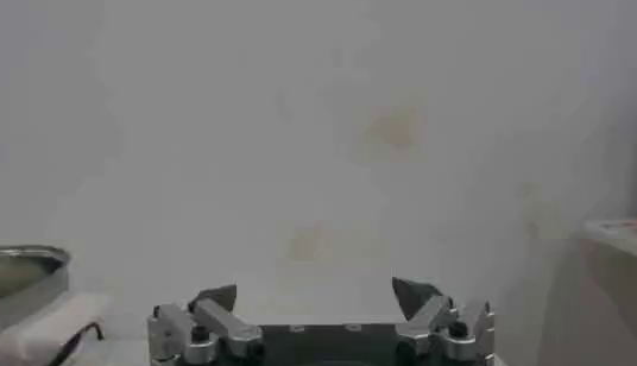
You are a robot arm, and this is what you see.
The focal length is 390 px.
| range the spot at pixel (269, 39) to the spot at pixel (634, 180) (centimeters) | 61.5 |
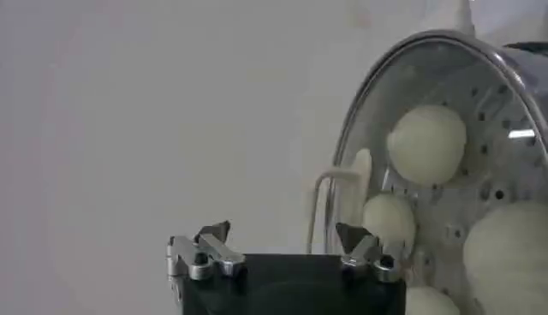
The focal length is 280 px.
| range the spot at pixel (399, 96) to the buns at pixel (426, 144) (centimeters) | 6.0 |
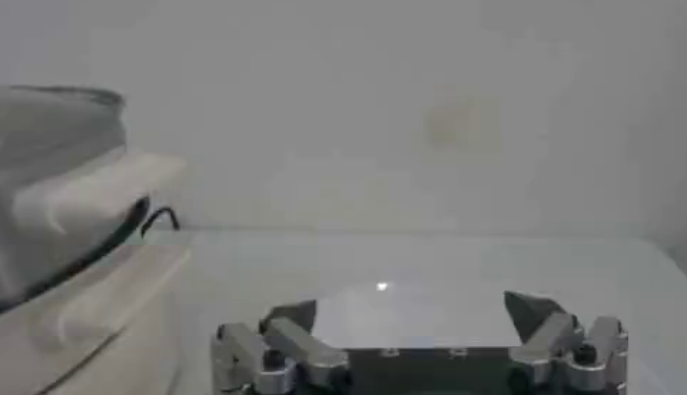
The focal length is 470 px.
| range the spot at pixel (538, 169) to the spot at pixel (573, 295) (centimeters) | 16.4 |
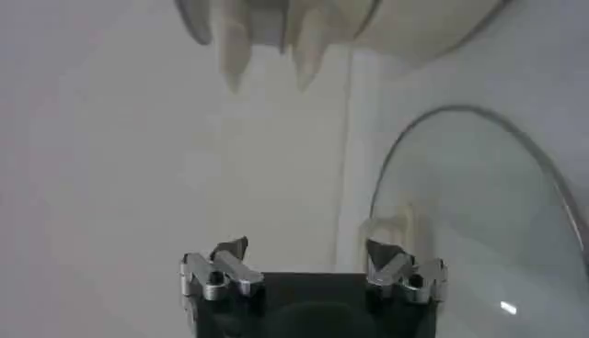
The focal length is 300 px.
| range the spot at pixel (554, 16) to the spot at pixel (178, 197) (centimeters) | 55.1 |
